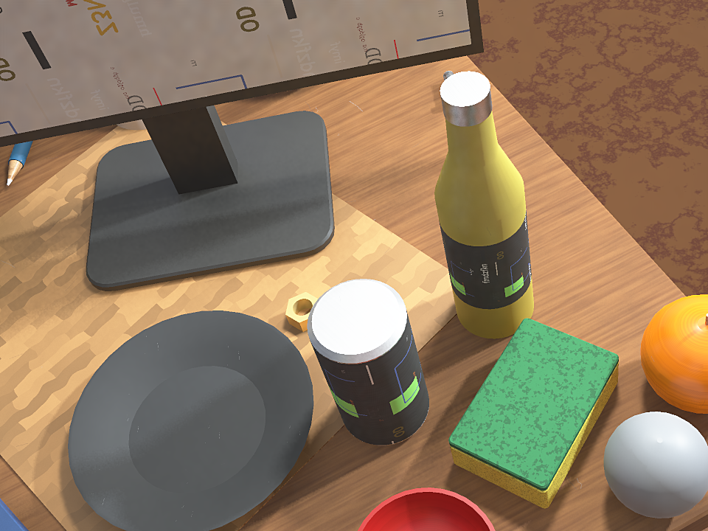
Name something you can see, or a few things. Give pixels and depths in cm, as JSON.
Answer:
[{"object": "can", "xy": [369, 361], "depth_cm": 64.2}, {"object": "ball", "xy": [657, 464], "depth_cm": 62.3}]

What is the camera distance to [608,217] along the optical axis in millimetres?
822

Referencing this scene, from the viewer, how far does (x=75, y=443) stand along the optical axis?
29.99 inches

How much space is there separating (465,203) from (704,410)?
0.21m

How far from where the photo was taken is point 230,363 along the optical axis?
0.80 meters

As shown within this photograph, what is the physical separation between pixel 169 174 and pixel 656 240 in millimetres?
1158

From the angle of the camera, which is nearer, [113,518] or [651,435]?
[651,435]

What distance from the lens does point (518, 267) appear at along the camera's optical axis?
0.71 meters

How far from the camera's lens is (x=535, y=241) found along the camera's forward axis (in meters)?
0.82

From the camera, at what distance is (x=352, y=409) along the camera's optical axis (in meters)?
0.70

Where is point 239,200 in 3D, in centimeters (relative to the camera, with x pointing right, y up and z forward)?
(-10.1, 5.7, 89.5)

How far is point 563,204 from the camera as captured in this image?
83.9 cm

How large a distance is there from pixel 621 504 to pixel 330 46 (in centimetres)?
39.6

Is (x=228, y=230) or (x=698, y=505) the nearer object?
(x=698, y=505)

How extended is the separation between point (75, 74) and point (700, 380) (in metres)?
0.51

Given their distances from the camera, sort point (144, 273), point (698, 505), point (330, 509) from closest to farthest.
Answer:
point (698, 505)
point (330, 509)
point (144, 273)

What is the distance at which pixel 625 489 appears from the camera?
2.086ft

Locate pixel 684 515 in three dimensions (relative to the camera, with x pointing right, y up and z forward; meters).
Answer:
(0.216, -0.163, 0.666)
